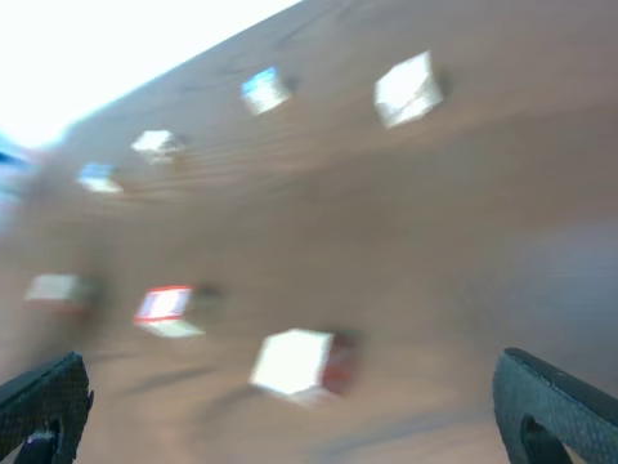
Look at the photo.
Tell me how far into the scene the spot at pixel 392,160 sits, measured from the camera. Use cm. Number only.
32
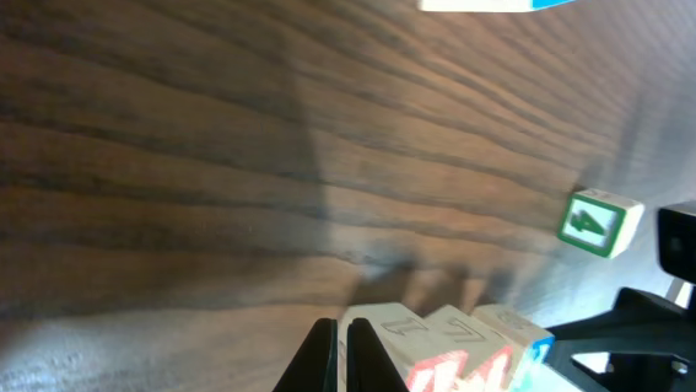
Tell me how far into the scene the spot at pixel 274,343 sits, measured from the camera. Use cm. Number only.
11
